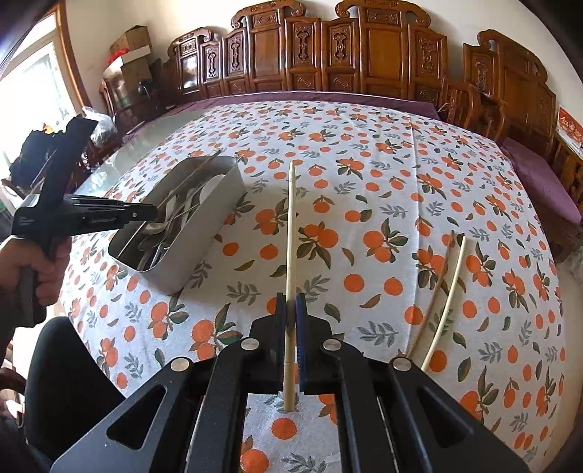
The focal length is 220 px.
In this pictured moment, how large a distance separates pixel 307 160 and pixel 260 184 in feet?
0.32

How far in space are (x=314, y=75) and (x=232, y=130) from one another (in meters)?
0.90

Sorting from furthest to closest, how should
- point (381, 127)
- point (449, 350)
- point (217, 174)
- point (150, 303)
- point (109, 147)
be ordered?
point (109, 147), point (381, 127), point (217, 174), point (150, 303), point (449, 350)

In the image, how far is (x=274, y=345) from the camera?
3.21 inches

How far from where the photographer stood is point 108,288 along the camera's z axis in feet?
0.83

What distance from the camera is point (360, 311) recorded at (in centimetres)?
20.1

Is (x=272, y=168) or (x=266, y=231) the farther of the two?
(x=272, y=168)

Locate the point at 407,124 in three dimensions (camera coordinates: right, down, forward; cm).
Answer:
(29.1, -30.1, 44.5)

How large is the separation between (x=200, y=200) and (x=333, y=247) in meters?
0.20

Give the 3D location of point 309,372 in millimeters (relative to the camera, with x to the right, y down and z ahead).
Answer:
(7, 45, 70)

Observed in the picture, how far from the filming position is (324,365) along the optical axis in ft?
0.24

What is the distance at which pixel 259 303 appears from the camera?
219 millimetres

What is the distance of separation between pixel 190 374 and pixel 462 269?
0.28 meters

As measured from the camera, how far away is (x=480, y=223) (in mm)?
241

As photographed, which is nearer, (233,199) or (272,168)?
(233,199)

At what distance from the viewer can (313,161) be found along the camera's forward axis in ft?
1.19

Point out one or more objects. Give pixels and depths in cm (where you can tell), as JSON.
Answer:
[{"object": "glass table strip", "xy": [120, 160]}, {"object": "tray", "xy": [204, 233], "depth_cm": 26.0}, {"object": "pale chopstick", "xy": [290, 226]}, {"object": "orange-patterned cloth", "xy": [364, 182], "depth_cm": 31.5}]

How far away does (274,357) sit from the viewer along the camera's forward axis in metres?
0.08
